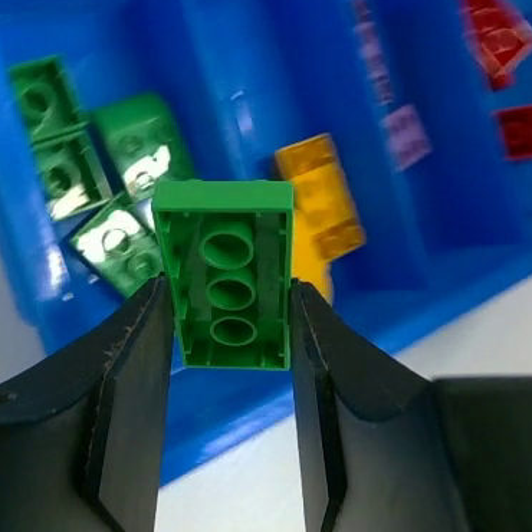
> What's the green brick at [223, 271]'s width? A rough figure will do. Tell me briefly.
Maybe 3 centimetres.
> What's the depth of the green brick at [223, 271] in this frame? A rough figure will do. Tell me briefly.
The camera is 14 centimetres from the green brick at [223, 271].
